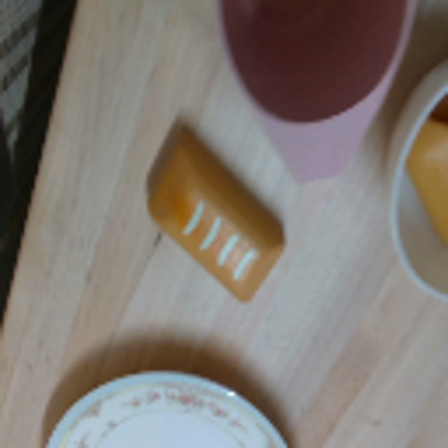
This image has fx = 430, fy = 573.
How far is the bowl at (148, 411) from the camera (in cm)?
36.3
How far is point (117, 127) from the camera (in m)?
0.299
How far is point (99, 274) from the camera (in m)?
0.349
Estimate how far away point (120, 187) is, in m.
0.317
